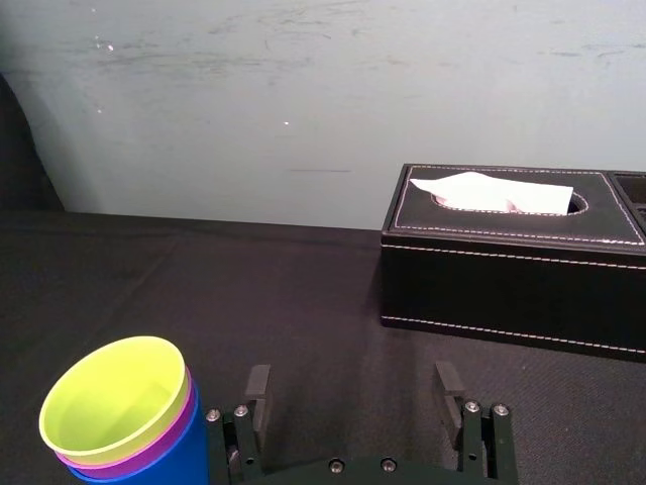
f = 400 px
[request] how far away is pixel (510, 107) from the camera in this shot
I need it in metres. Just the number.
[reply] 0.586
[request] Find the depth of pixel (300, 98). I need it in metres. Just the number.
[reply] 0.667
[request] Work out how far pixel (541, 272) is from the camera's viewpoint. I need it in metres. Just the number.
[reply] 0.269
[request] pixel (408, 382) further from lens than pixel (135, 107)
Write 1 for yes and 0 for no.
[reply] 0
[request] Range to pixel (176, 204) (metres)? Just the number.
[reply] 0.882
